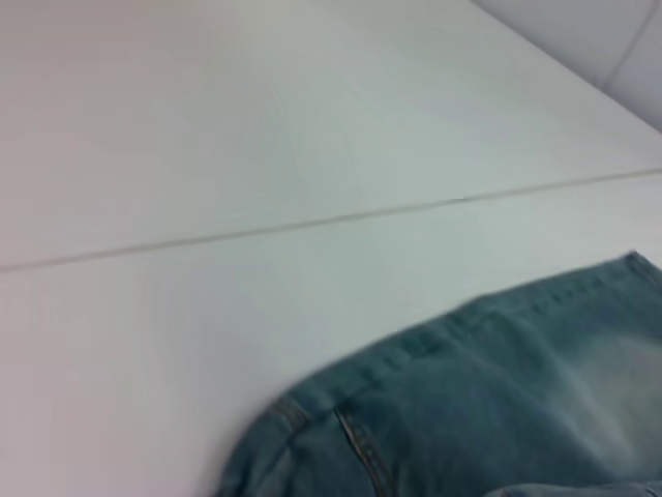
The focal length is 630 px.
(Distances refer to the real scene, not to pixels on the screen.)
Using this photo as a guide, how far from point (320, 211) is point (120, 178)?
0.491 ft

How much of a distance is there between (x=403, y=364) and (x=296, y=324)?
0.071m

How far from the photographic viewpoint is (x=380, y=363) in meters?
0.384

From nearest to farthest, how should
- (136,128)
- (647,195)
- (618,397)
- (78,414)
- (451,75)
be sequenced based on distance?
(78,414)
(618,397)
(136,128)
(647,195)
(451,75)

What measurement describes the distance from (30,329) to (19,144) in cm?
17.2

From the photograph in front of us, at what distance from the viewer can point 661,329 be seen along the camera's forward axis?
0.499 metres

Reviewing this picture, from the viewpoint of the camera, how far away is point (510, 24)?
42.76 inches

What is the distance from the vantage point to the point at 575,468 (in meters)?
0.374

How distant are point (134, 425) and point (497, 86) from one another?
682mm

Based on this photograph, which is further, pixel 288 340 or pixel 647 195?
pixel 647 195

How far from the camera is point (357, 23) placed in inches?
33.64

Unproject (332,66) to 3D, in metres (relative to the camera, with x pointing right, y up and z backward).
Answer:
(0.010, 0.210, -0.718)

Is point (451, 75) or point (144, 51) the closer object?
point (144, 51)

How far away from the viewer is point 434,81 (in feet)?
2.563

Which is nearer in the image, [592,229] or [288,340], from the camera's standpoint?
[288,340]

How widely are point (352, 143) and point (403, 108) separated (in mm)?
128

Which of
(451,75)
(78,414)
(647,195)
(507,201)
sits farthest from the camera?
(451,75)

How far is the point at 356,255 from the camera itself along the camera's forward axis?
1.531 ft

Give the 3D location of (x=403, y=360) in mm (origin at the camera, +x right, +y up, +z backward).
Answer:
(50, -68, -392)

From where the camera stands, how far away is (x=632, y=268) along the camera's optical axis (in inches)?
21.70

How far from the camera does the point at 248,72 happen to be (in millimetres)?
642

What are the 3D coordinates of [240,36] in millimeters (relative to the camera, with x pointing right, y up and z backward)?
(-93, 238, -703)

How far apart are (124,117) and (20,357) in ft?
0.822
